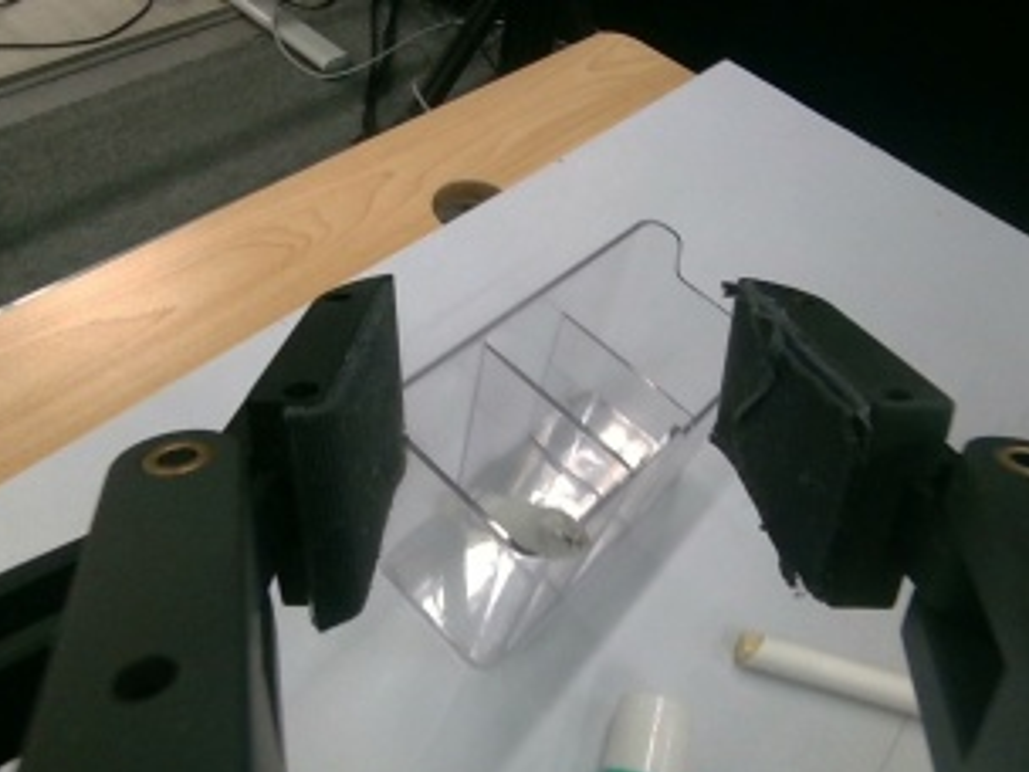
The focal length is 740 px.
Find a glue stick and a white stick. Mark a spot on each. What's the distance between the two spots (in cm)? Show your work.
Glue stick: pixel (641, 770), depth ≈ 22.4 cm
White stick: pixel (770, 655), depth ≈ 26.6 cm
Offset in the image plane ≈ 5.8 cm
Depth offset = 26.6 − 22.4 = 4.2 cm
Total distance = √(offset in the image plane² + depth offset²) = √(5.8² + 4.2²) = 7.2 cm
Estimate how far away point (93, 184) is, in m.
1.24
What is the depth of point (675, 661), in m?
0.27
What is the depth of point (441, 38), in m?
1.68
